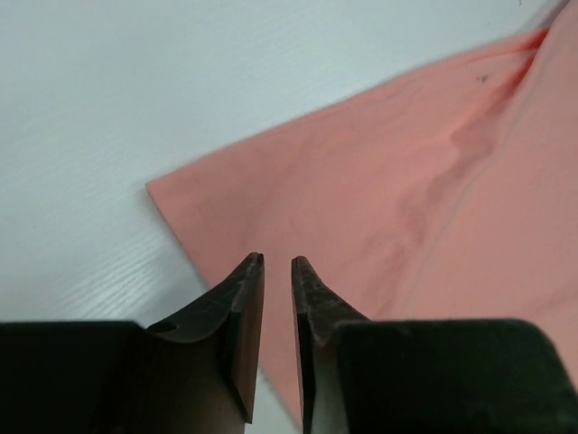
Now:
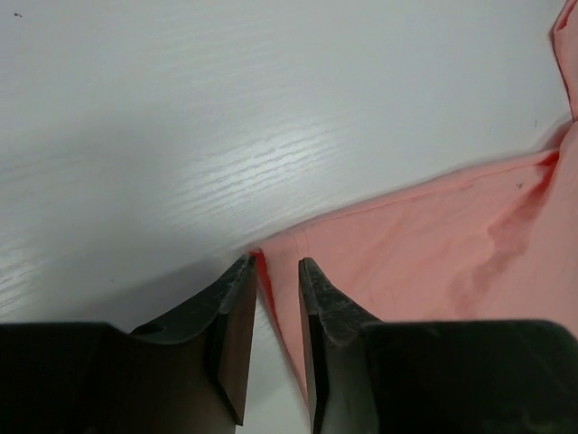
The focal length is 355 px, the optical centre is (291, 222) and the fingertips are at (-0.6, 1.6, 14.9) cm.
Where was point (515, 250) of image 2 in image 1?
[481, 153]
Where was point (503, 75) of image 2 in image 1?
out of view
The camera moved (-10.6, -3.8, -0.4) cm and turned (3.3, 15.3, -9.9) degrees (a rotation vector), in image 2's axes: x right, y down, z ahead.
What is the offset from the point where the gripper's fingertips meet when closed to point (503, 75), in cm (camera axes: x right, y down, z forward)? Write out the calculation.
In image 1: out of view, so can't triangulate
Depth ≈ 28.7 cm
Right of the camera ≈ 17.4 cm
Down from the camera ≈ -12.0 cm
Offset = (right, down, depth) − fingertips = (17.4, -12.0, 28.7) − (-0.6, 1.6, 14.9) = (18.0, -13.6, 13.8) cm
Would the fingertips close on that exact spot? no
